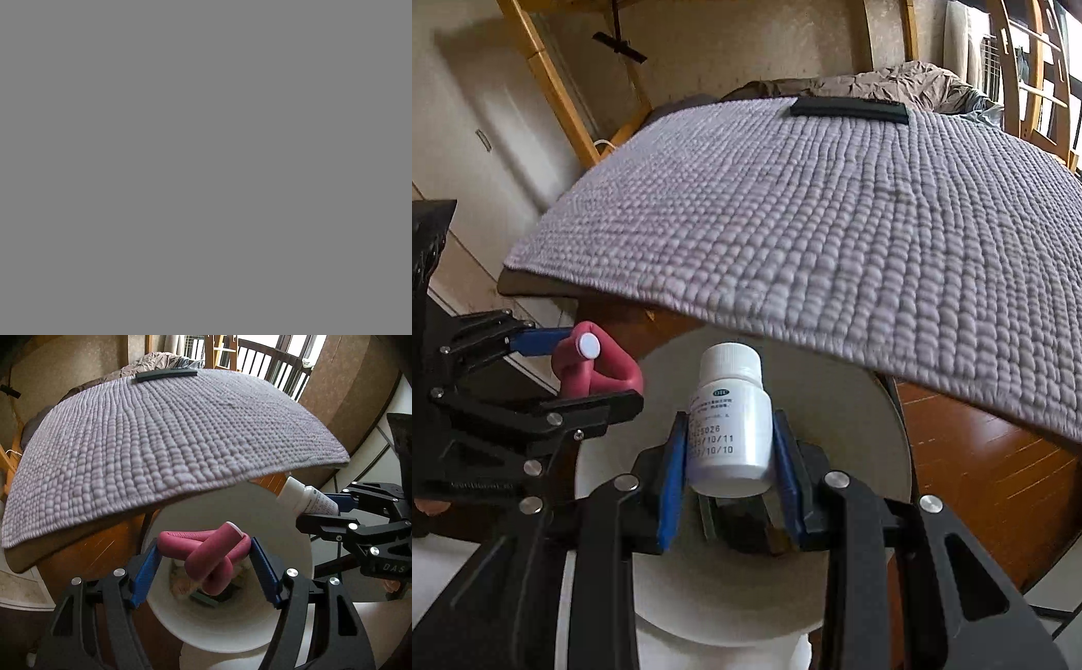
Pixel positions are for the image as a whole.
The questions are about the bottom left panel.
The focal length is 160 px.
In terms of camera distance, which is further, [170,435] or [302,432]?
[302,432]

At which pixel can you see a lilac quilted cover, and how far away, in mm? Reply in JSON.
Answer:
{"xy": [166, 437], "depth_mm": 176}

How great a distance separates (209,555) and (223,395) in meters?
0.298

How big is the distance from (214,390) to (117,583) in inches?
13.95

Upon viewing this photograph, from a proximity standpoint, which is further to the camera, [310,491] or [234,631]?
[234,631]

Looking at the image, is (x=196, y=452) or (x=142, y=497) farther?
(x=196, y=452)

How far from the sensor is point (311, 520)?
0.124m

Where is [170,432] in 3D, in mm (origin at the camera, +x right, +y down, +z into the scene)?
(-42, -89, 182)

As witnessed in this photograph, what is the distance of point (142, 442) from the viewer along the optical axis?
16.9 centimetres

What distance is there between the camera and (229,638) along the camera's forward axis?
17.7cm

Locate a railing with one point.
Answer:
(270,358)

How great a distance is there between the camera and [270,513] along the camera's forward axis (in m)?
0.267

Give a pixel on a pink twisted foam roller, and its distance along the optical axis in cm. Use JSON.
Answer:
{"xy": [208, 554], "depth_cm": 8.5}

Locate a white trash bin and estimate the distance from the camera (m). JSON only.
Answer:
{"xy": [218, 626], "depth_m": 0.215}

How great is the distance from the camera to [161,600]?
7.73 inches

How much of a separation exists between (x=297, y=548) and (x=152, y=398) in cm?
36.9

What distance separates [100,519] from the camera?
0.122 metres

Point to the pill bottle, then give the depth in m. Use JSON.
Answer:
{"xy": [306, 500], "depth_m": 0.126}

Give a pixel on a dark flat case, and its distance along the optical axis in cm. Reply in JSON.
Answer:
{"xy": [165, 374], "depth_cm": 28.7}

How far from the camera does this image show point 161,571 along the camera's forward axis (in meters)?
0.257

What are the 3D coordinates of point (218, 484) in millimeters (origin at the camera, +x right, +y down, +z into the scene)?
(14, -19, 153)

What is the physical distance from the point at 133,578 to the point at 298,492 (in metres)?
0.146

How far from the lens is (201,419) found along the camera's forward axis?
20.4cm
